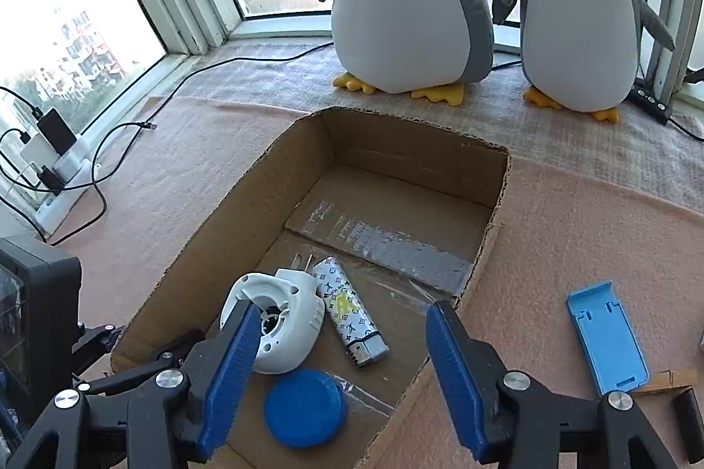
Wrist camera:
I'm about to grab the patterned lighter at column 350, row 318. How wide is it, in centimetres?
2.3 centimetres

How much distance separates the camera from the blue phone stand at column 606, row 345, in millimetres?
174 millimetres

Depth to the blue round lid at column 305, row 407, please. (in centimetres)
19.2 centimetres

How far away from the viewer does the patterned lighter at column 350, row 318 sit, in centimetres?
22.9 centimetres

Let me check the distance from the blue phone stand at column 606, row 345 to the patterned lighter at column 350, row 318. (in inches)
6.6 inches

